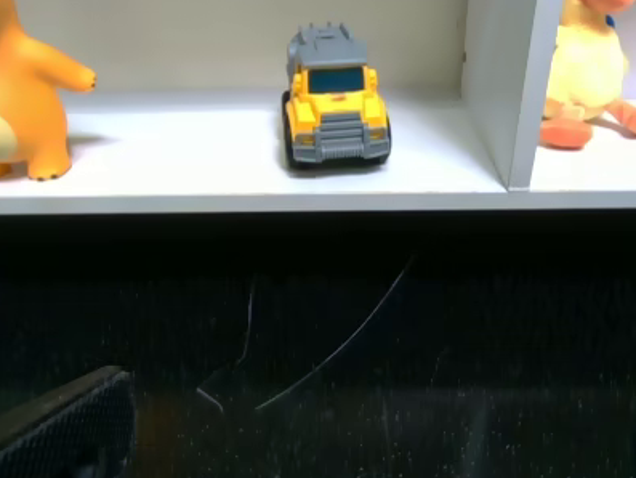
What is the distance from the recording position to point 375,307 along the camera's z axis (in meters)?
0.349

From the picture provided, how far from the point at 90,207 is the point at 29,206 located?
3.7 cm

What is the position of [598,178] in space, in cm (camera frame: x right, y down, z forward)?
(16.3, -3.5, 29.0)

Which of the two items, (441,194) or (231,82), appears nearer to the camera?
(441,194)

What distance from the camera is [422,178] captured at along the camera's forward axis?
0.992 ft

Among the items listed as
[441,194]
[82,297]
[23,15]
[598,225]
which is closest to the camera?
[441,194]

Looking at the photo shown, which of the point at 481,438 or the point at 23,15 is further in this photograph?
the point at 23,15

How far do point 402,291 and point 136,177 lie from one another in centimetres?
18.9

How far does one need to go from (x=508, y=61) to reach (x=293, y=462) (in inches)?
9.50

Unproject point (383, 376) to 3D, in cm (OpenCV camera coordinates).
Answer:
(3.9, 7.9, 29.8)

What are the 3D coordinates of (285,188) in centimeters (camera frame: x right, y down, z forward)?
(-1.8, -2.9, 30.2)

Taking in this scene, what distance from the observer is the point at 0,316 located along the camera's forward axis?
0.368 m

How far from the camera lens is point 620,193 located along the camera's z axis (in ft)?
0.919

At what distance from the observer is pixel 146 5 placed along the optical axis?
43.3 cm

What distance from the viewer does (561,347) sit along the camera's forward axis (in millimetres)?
306

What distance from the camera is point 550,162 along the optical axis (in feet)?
1.018

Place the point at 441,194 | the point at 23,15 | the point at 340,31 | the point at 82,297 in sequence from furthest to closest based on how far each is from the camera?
the point at 23,15, the point at 82,297, the point at 340,31, the point at 441,194

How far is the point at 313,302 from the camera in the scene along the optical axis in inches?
14.13

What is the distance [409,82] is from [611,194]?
0.218 m

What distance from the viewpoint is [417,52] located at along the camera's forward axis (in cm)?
43.2

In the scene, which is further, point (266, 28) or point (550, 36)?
point (266, 28)

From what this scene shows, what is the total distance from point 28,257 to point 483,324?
354mm

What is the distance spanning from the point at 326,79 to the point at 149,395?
203mm
